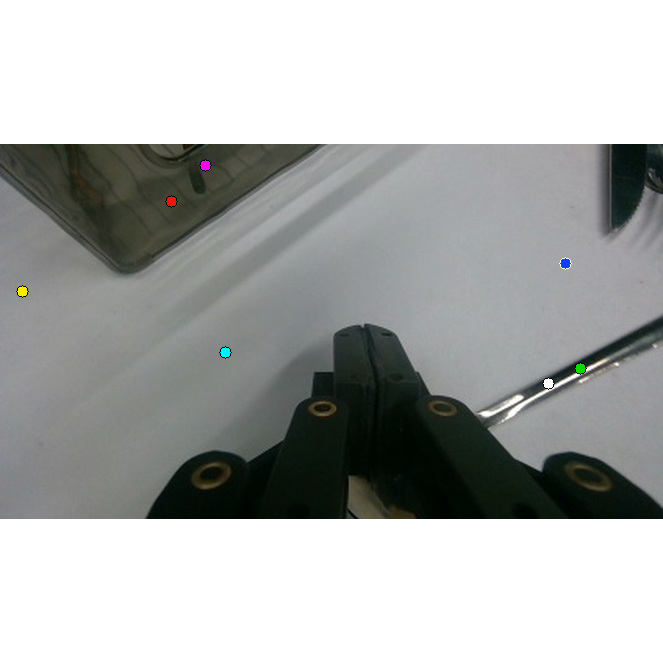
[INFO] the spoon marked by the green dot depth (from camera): 0.118 m
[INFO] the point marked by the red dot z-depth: 0.119 m
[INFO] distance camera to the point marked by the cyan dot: 0.121 m
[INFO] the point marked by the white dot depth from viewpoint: 0.116 m
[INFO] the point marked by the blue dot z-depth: 0.132 m
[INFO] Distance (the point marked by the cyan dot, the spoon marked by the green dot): 0.125 m
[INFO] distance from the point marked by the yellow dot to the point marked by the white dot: 0.198 m
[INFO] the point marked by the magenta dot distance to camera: 0.119 m
